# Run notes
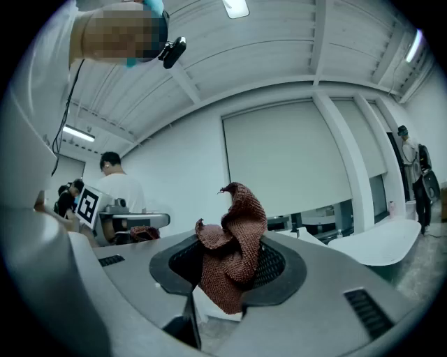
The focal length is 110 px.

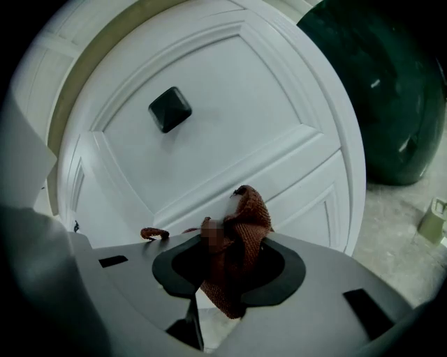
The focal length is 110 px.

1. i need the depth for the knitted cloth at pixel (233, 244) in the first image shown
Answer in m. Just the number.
0.08
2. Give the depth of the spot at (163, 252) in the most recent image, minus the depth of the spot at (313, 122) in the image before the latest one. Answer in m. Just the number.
-1.08
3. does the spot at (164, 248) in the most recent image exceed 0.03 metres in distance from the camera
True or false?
true
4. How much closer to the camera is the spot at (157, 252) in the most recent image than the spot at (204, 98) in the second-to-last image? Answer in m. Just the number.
1.31
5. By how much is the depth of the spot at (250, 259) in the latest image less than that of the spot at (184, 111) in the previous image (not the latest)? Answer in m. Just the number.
1.45
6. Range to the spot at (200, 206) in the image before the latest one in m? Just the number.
1.23
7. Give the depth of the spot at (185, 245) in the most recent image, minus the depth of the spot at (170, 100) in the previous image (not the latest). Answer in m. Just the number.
-1.34
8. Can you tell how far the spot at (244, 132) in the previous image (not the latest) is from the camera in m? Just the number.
1.44
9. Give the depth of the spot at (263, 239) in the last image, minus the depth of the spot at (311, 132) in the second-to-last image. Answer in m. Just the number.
-1.05
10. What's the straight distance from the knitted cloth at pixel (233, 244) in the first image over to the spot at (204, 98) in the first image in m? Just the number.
1.84
